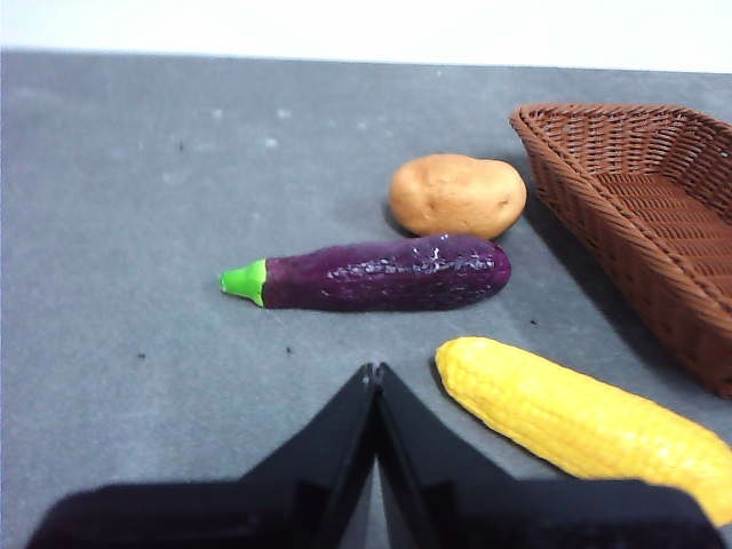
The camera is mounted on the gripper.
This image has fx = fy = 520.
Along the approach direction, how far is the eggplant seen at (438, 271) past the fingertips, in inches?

Something like 6.4 in.

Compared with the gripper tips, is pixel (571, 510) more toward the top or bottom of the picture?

Pixel (571, 510) is closer to the bottom edge than the gripper tips.

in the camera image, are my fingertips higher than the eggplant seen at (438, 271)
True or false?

False.

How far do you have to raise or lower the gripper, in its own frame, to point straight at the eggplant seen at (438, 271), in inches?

In the tool frame, the vertical correction needed to align with the eggplant seen at (438, 271) is 1.2 in down.

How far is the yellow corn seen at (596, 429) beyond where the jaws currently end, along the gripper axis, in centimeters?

6.2 cm ahead.

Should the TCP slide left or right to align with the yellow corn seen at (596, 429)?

Right, I think.

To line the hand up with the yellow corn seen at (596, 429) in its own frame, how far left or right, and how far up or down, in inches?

It's 3.5 in to the right and 2.4 in down in the gripper's frame.

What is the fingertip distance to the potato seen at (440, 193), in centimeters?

Roughly 22.9 cm.

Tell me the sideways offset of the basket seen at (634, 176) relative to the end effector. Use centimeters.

23.4 cm to the right or so.

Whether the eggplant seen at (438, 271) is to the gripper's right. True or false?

True.

